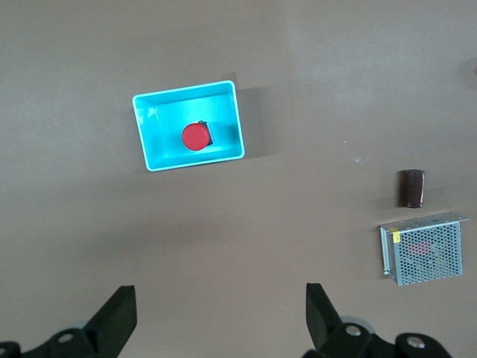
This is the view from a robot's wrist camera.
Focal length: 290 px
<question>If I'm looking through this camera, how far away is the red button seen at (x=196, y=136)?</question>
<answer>roughly 40.1 centimeters</answer>
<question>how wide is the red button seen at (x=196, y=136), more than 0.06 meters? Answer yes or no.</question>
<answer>no</answer>
